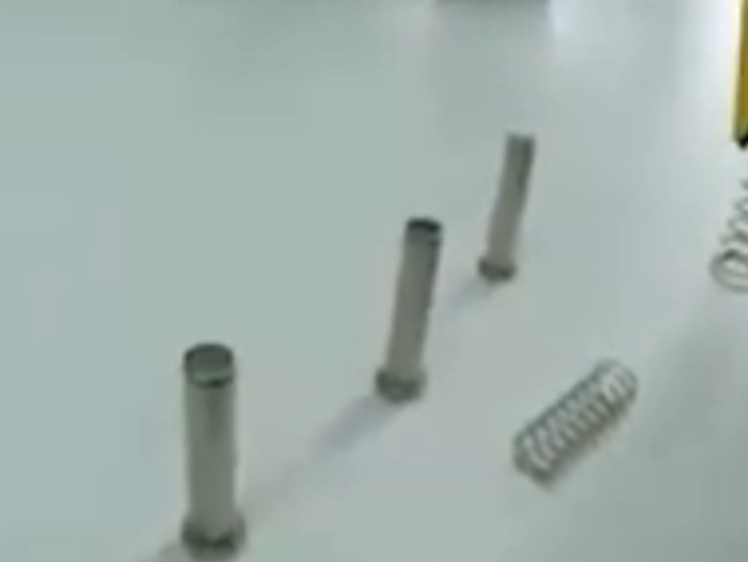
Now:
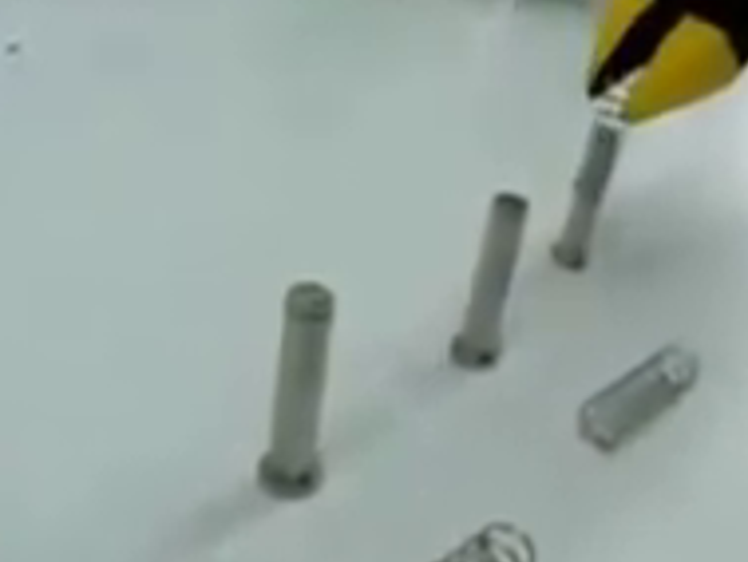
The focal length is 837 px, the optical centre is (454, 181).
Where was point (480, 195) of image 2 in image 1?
[397, 218]
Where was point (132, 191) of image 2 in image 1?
[41, 233]
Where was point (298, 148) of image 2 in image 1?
[211, 171]
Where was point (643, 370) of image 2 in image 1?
[579, 390]
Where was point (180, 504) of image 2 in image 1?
out of view
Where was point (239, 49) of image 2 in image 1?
[150, 67]
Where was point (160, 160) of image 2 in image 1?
[69, 196]
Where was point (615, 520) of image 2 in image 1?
[557, 557]
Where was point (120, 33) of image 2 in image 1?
[29, 59]
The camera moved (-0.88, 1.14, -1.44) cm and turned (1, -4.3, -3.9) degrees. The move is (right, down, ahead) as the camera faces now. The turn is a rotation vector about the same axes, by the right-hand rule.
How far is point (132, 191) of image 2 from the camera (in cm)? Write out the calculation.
In image 1: (41, 233)
Lens distortion: too large to triangulate
Estimated depth ≈ 33.6 cm
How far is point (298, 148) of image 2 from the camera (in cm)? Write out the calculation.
In image 1: (211, 171)
Lens distortion: too large to triangulate
Estimated depth ≈ 41.0 cm
